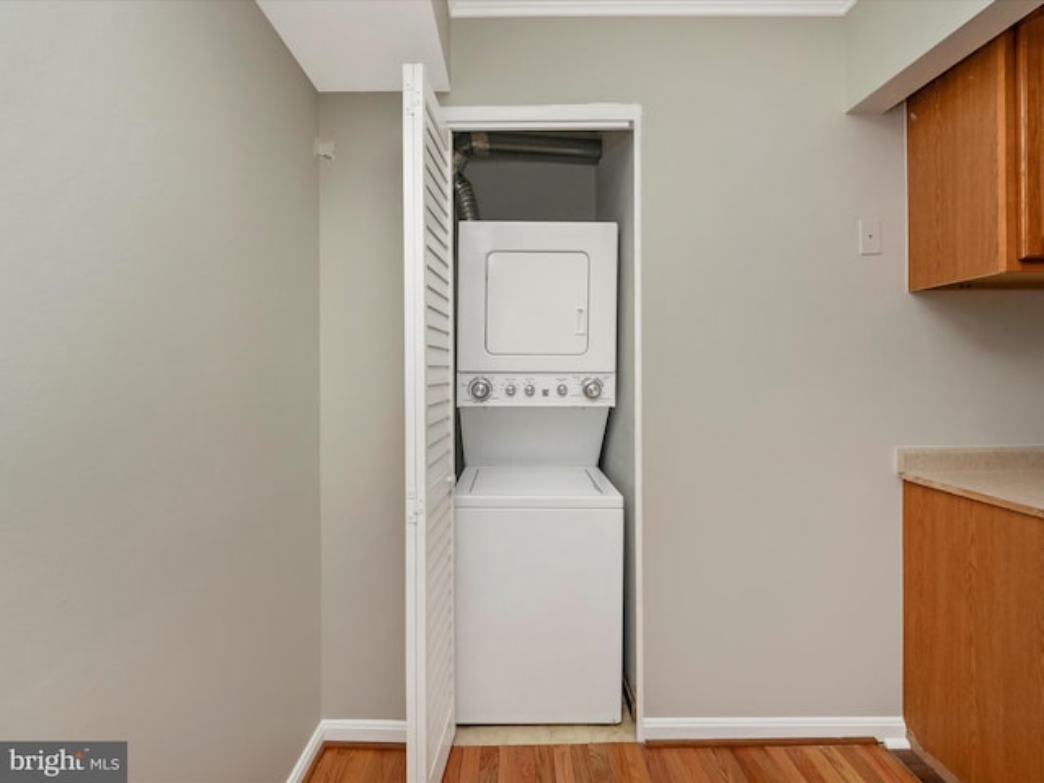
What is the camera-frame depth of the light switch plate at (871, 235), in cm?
201.6
